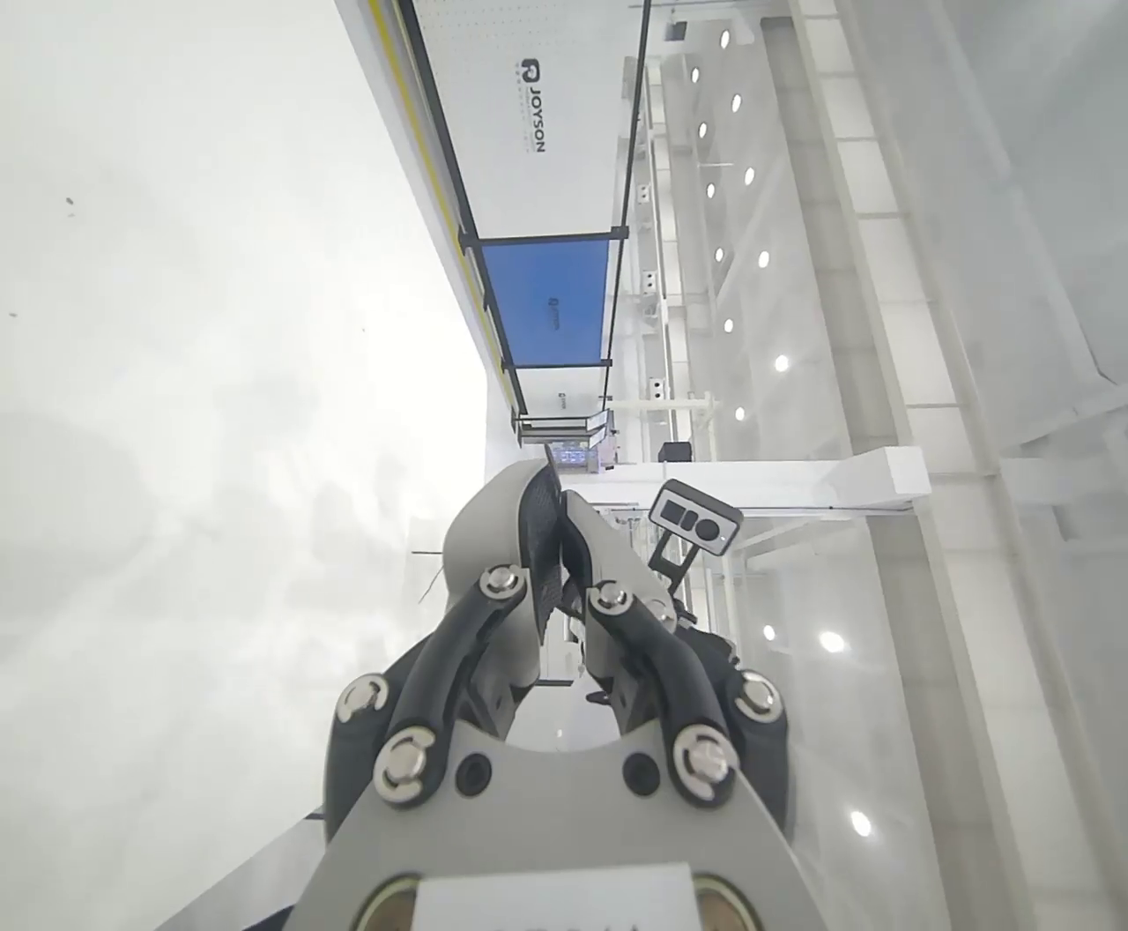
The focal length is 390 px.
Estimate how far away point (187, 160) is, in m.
0.182
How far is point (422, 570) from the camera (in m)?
0.465
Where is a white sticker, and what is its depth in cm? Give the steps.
Pixel: (617, 897)
Endpoints: (418, 897), (693, 897)
Size in the image = 693 − 418 = 275 px
Physical size ≈ 3.3 cm
Depth = focal length × physical size / size in the image = 390 × 3.3 / 275 = 4.7 cm
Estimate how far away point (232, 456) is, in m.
0.210
